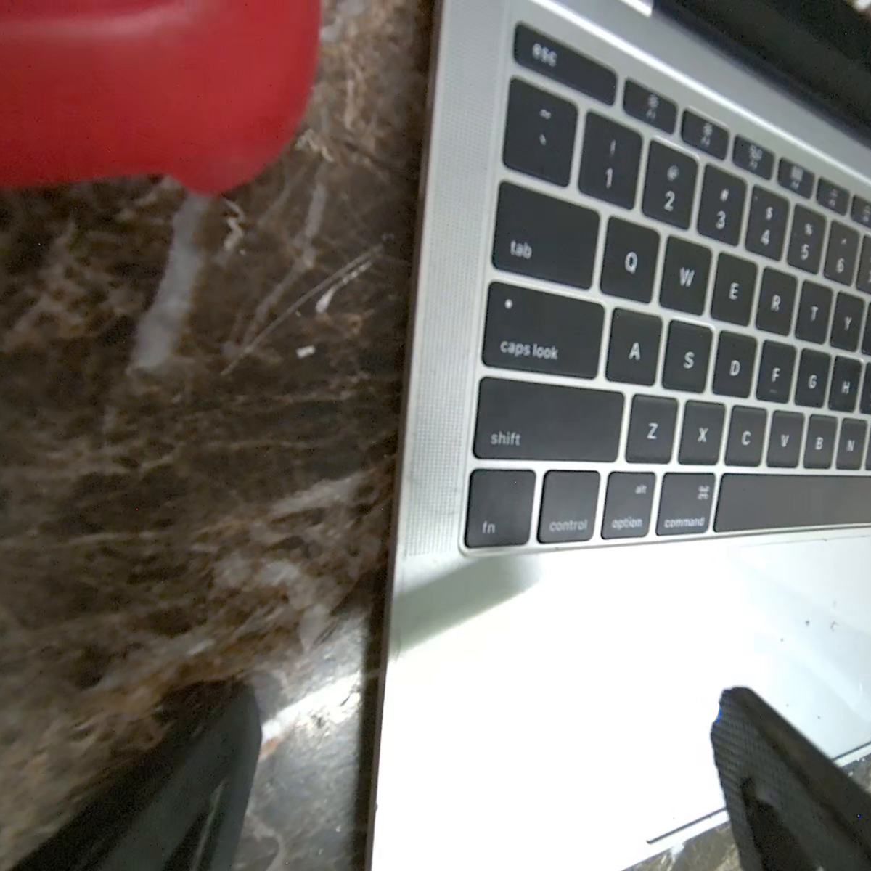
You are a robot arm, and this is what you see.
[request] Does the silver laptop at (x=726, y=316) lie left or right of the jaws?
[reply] Right.
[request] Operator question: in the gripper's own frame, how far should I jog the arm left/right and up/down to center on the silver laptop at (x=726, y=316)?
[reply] 6.7 centimetres to the right, 5.5 centimetres up.
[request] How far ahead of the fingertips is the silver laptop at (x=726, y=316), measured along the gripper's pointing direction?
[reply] 6.9 centimetres.
